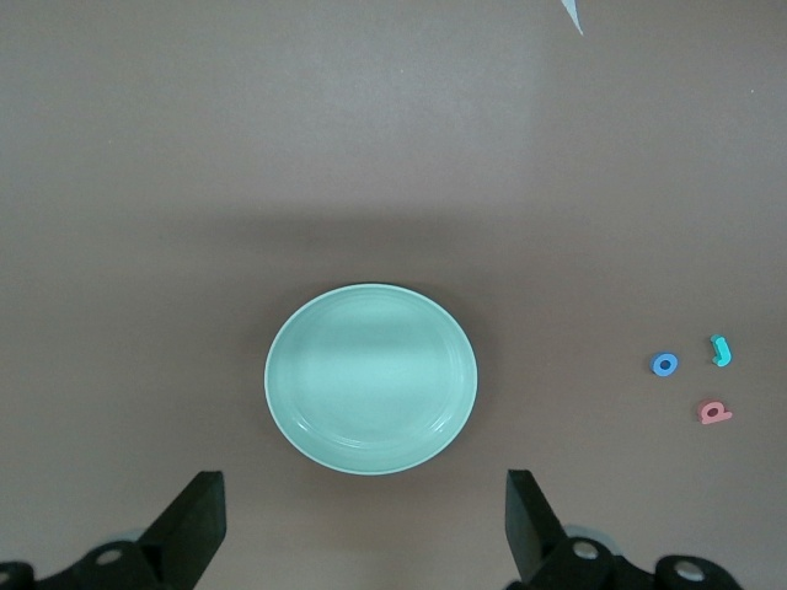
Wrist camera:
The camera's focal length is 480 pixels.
### How far forward along the gripper's axis does the green plate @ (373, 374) sit relative to the gripper's fingertips? No need to be exact.
About 298 mm.

